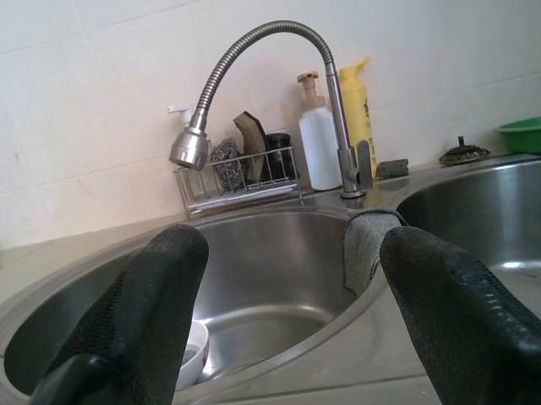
Along the camera's depth axis, how much farther is the spot at pixel x=260, y=180 than the spot at pixel x=174, y=252?
Answer: 47.2 centimetres
Along the camera's depth axis, how much farther is the spot at pixel x=337, y=204 than the spot at pixel x=176, y=154?
Answer: 12.2 centimetres
Along the camera's depth axis, how much farther is the spot at pixel x=516, y=142 than the spot at pixel x=394, y=292?
Answer: 40.6 centimetres
What's the straight distance from the spot at pixel x=176, y=154 over to the spot at pixel x=337, y=204?
Answer: 23.5 centimetres
What's the camera depth reading for the spot at pixel x=309, y=341?
Answer: 20.4 centimetres
How far from the spot at pixel x=516, y=142 is the spot at pixel x=309, y=341?
Answer: 48.4 centimetres
